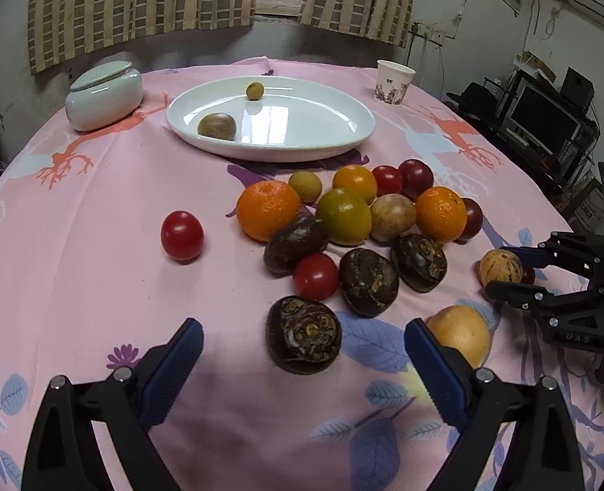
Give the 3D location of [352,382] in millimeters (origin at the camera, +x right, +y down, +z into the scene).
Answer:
(28, 77, 131)

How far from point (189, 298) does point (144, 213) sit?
0.297 feet

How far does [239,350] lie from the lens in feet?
0.444

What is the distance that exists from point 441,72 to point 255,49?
955 mm

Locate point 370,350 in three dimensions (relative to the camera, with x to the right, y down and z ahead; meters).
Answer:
(0.042, 0.063, 0.146)

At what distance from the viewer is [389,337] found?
0.499 ft

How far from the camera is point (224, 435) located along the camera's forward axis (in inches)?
4.03

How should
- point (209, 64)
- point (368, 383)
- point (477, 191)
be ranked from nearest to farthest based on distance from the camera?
point (368, 383) < point (477, 191) < point (209, 64)

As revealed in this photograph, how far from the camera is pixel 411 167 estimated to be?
0.771ft

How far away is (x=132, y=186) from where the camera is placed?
20.2 cm

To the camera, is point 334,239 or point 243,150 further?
point 243,150

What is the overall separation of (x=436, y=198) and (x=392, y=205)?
37 mm

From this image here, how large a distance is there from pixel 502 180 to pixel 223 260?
0.411m

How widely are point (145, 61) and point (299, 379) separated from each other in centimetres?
112.4

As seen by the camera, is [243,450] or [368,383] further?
[368,383]

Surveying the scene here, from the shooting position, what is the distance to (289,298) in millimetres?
140

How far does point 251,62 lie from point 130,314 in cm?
60.2

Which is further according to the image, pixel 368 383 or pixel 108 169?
pixel 108 169

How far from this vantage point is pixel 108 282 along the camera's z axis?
0.143 meters

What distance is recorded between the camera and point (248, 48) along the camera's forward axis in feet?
2.606

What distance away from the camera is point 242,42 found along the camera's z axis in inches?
30.16

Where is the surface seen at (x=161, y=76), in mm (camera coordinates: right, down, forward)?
(-289, -347, 399)

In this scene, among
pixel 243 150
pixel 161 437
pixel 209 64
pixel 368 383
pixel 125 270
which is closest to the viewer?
pixel 161 437
